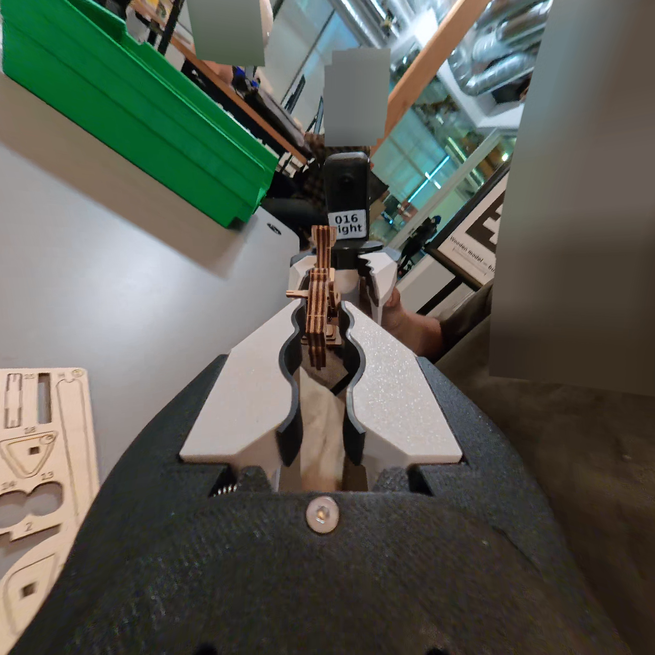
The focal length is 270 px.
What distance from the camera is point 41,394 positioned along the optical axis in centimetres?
13.3

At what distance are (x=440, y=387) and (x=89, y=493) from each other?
0.496ft

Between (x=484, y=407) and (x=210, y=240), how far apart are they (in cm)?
36.6

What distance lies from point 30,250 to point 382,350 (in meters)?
0.24

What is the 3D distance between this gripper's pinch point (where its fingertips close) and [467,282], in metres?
0.63

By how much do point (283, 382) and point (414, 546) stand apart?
5.0 cm

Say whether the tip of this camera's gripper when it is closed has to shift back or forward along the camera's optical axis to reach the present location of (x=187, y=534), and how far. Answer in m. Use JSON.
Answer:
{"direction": "back", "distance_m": 0.105}

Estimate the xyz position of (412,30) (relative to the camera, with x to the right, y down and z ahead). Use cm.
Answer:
(100.1, -348.9, 323.3)

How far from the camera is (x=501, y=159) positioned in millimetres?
3563

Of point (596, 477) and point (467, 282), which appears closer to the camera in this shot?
point (596, 477)

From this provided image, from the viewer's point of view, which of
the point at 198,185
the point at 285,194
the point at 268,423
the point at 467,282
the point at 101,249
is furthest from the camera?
the point at 285,194

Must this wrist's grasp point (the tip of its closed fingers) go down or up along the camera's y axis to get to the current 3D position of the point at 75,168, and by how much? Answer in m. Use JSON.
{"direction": "up", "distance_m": 0.142}

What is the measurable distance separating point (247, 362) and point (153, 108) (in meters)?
0.38

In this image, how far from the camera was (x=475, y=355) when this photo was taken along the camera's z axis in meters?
0.31

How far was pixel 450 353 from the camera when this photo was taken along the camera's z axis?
347mm

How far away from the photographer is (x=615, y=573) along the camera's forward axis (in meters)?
0.15

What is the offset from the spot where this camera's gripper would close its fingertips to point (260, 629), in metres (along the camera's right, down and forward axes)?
(-0.009, 0.056, -0.114)

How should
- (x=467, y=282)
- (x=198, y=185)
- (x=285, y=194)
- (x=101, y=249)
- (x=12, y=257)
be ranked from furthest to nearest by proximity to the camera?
(x=285, y=194)
(x=467, y=282)
(x=198, y=185)
(x=101, y=249)
(x=12, y=257)

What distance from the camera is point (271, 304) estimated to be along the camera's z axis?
341 mm

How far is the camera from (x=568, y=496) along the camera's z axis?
182 millimetres

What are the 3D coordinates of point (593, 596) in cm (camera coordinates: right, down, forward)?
(14.8, 15.0, 15.3)

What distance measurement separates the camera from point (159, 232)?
0.942 ft

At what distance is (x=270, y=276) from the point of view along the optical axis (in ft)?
1.28

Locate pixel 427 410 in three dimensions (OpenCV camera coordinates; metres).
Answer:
(0.027, 0.023, 0.075)

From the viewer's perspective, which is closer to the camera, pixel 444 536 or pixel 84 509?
pixel 444 536

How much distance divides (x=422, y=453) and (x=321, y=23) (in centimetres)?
717.5

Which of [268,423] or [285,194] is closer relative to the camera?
[268,423]
